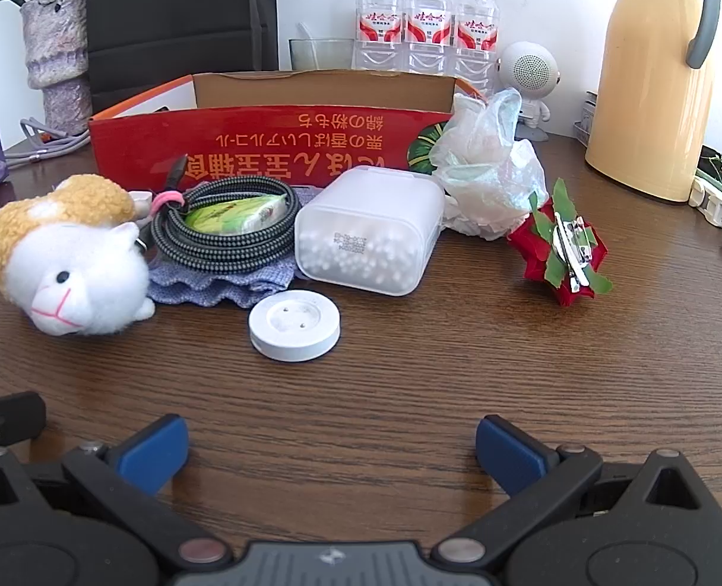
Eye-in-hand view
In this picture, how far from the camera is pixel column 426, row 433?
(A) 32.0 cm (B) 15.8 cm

B

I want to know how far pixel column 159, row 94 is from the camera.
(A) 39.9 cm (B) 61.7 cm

A

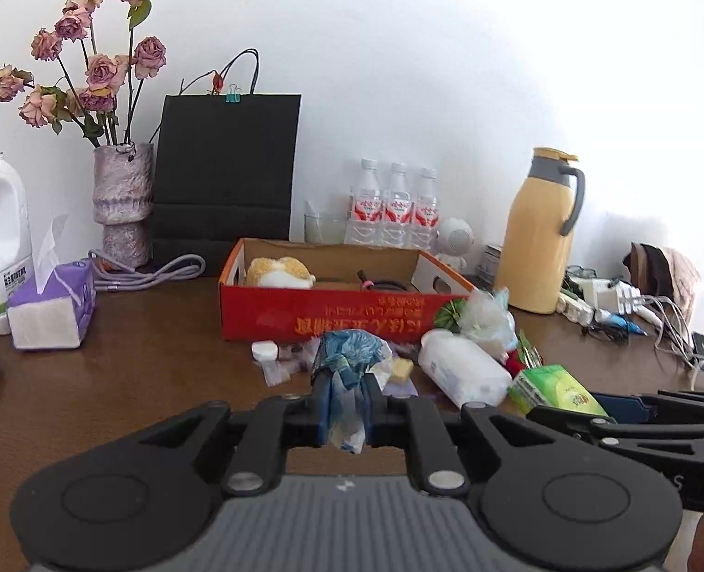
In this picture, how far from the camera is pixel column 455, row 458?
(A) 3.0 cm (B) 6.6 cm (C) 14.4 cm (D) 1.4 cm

B

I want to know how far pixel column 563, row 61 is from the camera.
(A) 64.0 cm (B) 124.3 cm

A

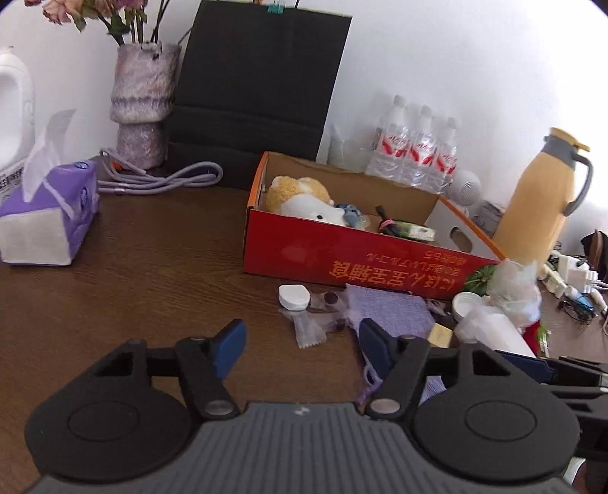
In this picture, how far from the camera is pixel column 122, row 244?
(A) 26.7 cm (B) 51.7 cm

A

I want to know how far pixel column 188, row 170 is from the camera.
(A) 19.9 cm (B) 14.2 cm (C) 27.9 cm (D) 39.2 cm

D

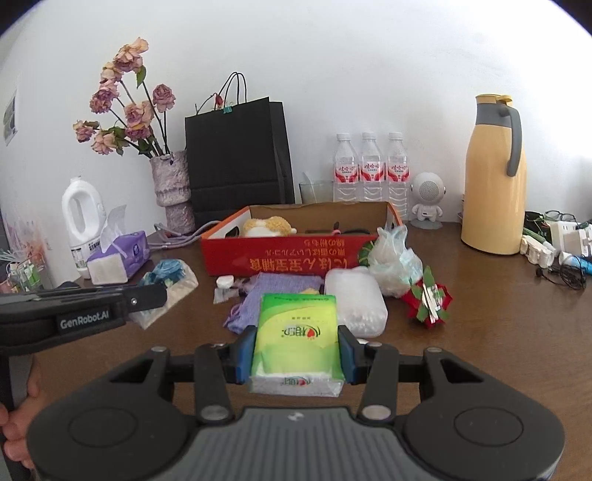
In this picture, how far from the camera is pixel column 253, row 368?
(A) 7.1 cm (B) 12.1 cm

B

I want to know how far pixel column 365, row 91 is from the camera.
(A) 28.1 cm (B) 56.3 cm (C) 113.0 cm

B

